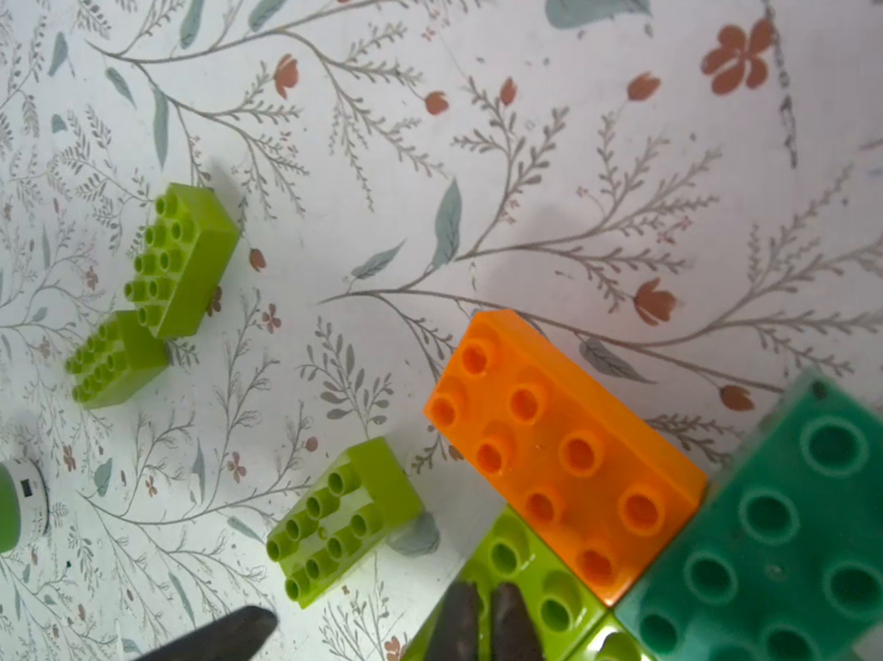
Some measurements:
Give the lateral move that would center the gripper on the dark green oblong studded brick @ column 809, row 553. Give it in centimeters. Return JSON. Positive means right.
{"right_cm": 5.7}
